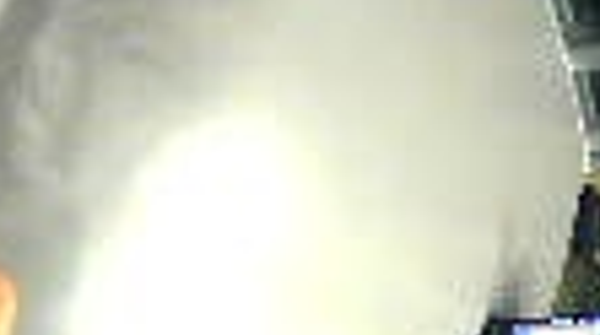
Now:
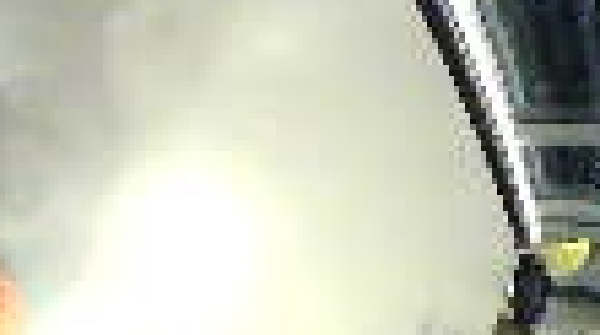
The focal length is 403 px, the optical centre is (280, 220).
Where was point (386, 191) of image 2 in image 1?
[460, 33]
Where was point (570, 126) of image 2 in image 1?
out of view
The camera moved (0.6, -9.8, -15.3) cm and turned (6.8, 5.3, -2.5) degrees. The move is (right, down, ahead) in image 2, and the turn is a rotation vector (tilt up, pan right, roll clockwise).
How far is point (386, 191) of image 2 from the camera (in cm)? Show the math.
Same point in image 1: (460, 33)
Lens distortion: too large to triangulate
Estimated depth ≈ 55.9 cm
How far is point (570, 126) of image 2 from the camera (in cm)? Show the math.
Same point in image 1: out of view, so can't triangulate
Estimated depth ≈ 218.3 cm
